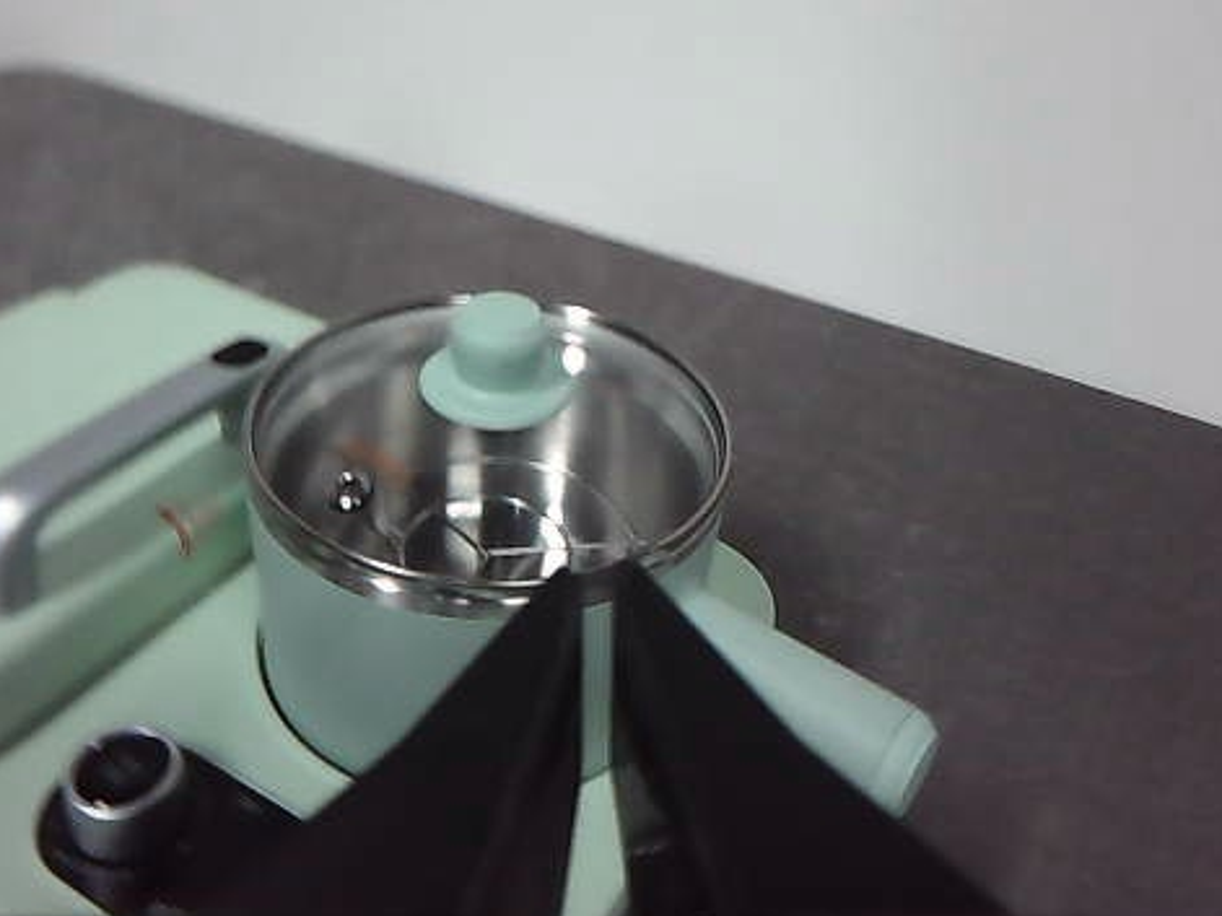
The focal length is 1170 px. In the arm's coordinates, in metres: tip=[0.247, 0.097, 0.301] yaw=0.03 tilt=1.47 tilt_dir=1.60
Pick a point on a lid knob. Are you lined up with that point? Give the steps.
Lid knob: at (499, 356)
Going straight down, the gripper lands: below the image
Error right in the image ≈ -0.023 m
Error up in the image ≈ 0.218 m
Image right, in the arm's axes = (cos(yaw), sin(yaw)) = (cos(0.03), sin(0.03)) = (1.000, 0.030)
Image up, in the arm's axes = (-sin(yaw), cos(yaw)) = (-0.030, 1.000)
Move = error right × image right + error up × image up = -0.023 × (1.000, 0.030) + 0.218 × (-0.030, 1.000) = (-0.030, 0.217) m
New position = tip + move = (0.247, 0.097) + (-0.030, 0.217) = (0.217, 0.314) m
Length of the move = √((-0.030)² + 0.217²) = 0.219 m
Lined up (within 0.02 m)? 0.219 ≥ 0.02, so no
